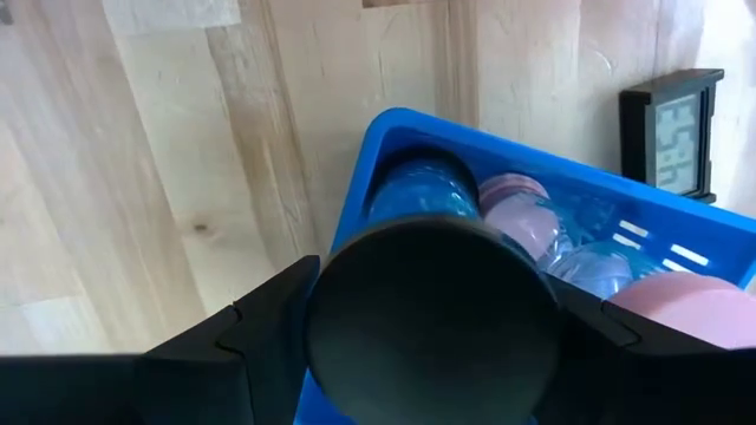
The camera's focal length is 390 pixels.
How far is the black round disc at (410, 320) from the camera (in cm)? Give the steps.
True span ≈ 4.6 cm
Opposite edges: (307, 321), (557, 319)
Span in the image = sqrt((557 - 307)^2 + (321 - 319)^2) = 250 px
Depth = focal length * true span / span in the image = 390 * 4.6 / 250 = 7.2 cm
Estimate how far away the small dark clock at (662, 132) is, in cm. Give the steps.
True span ≈ 3.7 cm
Opposite edges: (620, 130), (709, 135)
Span in the image = sqrt((709 - 620)^2 + (135 - 130)^2) = 89 px
Depth = focal length * true span / span in the image = 390 * 3.7 / 89 = 16.2 cm
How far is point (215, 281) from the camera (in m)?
0.17
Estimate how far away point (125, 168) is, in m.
0.15
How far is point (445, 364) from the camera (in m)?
0.07
